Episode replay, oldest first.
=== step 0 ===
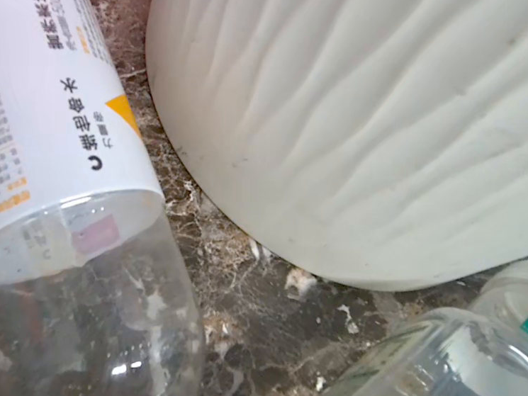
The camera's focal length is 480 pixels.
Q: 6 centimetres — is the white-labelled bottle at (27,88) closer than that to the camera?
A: No.
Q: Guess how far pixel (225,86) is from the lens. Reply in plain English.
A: Along the camera's viewing axis, pixel (225,86) is 16.6 centimetres out.
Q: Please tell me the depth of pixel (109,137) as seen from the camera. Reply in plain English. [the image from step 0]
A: From the lens, pixel (109,137) is about 13.2 centimetres away.
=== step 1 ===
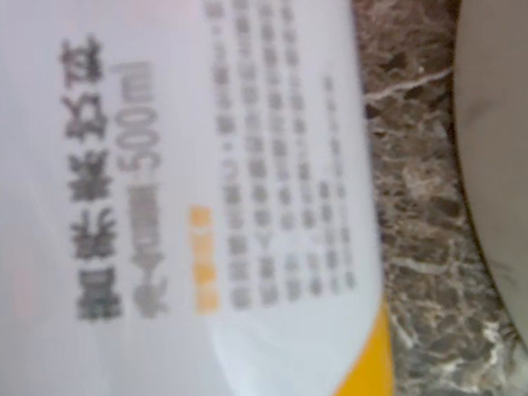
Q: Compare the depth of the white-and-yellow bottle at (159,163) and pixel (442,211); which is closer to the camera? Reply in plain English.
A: Checking the white-and-yellow bottle at (159,163) against pixel (442,211), the one with less depth is the white-and-yellow bottle at (159,163).
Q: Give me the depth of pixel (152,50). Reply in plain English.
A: In camera coordinates, pixel (152,50) has a depth of 5.7 centimetres.
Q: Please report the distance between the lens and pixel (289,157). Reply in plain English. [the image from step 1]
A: Pixel (289,157) is at a depth of 6.2 centimetres.
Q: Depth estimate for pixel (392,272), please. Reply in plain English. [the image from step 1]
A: The range from the camera to pixel (392,272) is 12.5 centimetres.
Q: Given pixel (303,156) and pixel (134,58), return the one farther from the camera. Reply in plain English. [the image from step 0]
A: Of pixel (303,156) and pixel (134,58), the more distant from the viewpoint is pixel (134,58).
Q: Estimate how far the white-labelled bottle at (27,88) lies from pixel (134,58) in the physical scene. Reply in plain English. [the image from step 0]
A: From pixel (134,58) to the white-labelled bottle at (27,88) it is 11.4 centimetres.
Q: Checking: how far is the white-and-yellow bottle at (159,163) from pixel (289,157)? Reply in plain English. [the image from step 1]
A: The white-and-yellow bottle at (159,163) and pixel (289,157) sit about 1.7 centimetres from each other.
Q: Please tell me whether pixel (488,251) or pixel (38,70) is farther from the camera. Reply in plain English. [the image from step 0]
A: Of the two, pixel (488,251) and pixel (38,70), the farther is pixel (488,251).
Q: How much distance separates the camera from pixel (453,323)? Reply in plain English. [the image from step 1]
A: The estimated depth of pixel (453,323) from the camera is 12.6 centimetres.
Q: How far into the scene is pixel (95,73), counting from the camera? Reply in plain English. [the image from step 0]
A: The depth at pixel (95,73) is 13.9 centimetres.
